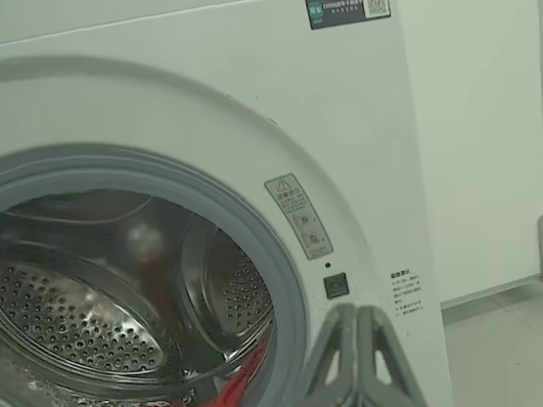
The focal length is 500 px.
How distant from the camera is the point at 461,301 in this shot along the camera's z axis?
1197 millimetres

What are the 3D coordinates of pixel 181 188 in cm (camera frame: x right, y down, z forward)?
(-6.7, -0.9, 40.7)

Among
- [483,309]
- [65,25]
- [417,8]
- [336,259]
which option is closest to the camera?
[65,25]

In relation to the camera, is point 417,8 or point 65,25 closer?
point 65,25

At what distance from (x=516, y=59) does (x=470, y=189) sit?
0.954 feet

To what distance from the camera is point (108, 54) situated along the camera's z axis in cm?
37.5

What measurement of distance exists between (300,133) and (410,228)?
128 millimetres

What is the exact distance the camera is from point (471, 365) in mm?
1025

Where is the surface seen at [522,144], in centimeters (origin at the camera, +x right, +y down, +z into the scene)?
(57.1, -13.5, 109.5)

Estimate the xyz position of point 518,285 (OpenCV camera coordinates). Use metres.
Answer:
(0.698, 0.231, 1.315)

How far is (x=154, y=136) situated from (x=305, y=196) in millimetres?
126

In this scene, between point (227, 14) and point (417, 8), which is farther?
point (417, 8)

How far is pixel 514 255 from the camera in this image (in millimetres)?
1177

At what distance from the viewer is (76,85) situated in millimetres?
382

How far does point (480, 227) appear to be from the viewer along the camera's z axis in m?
1.139

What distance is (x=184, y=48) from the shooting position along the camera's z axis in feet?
1.247

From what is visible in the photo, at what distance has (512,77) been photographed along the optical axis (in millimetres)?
1048

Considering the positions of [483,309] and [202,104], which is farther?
[483,309]

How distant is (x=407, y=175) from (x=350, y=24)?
127 mm

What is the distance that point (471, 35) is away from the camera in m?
1.013

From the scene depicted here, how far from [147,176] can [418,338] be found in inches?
11.05

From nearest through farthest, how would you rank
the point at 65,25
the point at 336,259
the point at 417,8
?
the point at 65,25 < the point at 336,259 < the point at 417,8

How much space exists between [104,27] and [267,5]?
0.368 ft
